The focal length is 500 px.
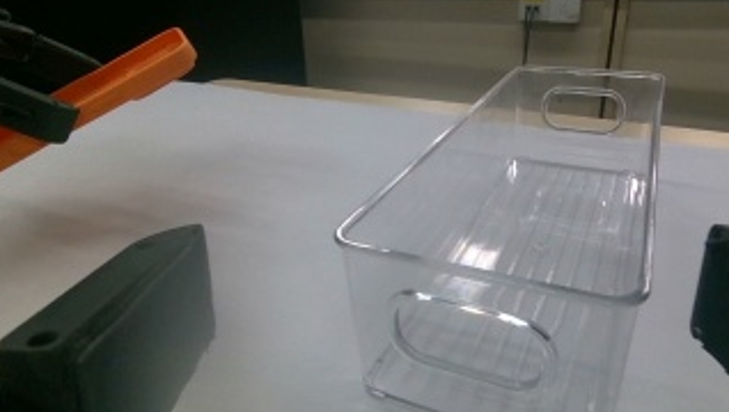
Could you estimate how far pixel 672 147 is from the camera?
37.9 centimetres

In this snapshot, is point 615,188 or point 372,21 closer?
point 615,188

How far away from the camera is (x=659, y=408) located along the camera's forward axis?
179mm

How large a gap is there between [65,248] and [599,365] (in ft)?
1.052

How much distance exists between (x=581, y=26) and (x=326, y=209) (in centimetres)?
132.6

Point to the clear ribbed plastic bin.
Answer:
[516,266]

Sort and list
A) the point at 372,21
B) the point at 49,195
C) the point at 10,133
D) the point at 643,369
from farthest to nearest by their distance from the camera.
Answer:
the point at 372,21, the point at 49,195, the point at 10,133, the point at 643,369

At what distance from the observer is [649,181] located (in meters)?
0.181

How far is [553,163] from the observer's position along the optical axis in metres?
0.371

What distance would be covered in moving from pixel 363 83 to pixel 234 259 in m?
1.568

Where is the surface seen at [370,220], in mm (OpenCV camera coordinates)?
(3, 6, 190)

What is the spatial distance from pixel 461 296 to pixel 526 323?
21mm

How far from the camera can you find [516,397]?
6.53 inches

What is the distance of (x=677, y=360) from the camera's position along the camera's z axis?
0.197 metres

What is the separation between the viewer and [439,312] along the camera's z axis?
0.164m

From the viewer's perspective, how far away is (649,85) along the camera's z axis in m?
0.310

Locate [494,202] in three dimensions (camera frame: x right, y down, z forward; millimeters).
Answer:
(87, -2, 328)

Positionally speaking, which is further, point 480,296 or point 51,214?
point 51,214
